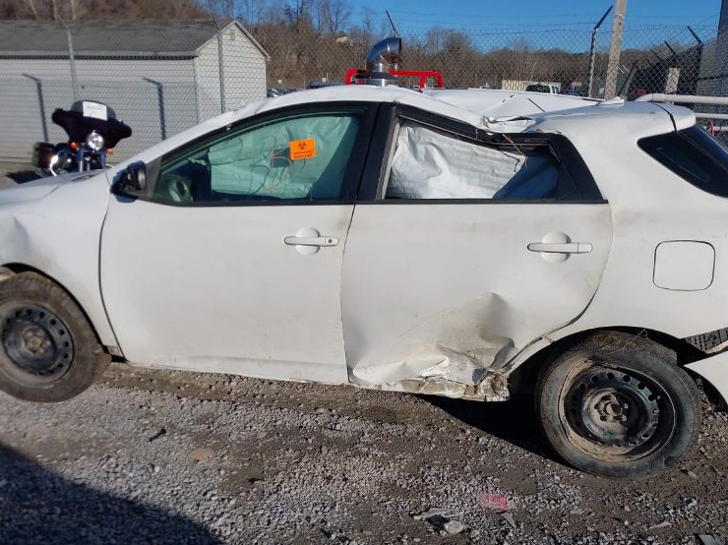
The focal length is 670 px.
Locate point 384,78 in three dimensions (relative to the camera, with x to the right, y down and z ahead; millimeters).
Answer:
(131, -1242, 4313)

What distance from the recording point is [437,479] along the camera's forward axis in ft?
11.0

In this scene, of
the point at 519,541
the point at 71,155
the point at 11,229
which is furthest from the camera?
the point at 71,155

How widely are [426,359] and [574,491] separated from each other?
0.97 m

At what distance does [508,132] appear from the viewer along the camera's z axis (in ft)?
10.9

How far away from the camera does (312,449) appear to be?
3.57m

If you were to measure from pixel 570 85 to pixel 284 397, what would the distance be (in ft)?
30.3

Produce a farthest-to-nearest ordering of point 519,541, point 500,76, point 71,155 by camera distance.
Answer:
1. point 500,76
2. point 71,155
3. point 519,541

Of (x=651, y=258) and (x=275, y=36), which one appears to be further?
(x=275, y=36)

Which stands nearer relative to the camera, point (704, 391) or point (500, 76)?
point (704, 391)

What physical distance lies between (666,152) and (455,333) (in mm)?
1317

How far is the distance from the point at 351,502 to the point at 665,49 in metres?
9.31

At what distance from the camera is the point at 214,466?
338cm

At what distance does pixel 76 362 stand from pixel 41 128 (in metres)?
13.7

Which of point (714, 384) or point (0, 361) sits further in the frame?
point (0, 361)

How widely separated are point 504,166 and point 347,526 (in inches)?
73.6

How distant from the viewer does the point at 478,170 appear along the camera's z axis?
337cm

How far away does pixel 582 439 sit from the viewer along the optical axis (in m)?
3.37

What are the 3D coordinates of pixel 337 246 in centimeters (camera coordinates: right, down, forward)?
(-13, -13, 329)

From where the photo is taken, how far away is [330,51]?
42.7 feet

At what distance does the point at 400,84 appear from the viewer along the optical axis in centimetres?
480

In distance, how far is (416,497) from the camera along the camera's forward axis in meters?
3.19

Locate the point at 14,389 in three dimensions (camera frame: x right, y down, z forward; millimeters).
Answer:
(-2033, 679, 3941)
